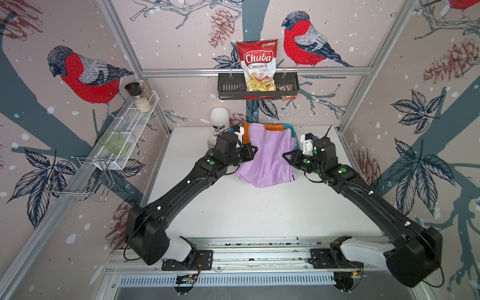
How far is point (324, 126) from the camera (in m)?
1.244
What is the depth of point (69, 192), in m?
0.555
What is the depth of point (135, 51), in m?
0.885
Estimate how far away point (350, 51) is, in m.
0.901
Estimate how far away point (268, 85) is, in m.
0.889
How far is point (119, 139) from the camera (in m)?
0.682
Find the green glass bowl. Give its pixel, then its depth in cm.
(115, 143), 67.8 cm
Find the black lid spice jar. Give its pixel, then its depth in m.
(135, 89), 0.798 m
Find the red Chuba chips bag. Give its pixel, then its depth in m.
(258, 58), 0.813 m
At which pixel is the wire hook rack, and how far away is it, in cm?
(91, 177), 68.8 cm
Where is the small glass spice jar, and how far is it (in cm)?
(147, 92), 87.0 cm
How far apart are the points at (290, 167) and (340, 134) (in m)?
0.737
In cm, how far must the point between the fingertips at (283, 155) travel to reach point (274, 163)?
5.4
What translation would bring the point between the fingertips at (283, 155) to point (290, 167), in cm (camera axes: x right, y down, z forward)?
1.8, 4.3, -4.1
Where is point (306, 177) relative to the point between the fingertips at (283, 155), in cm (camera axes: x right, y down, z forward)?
6.0, 7.2, -11.2
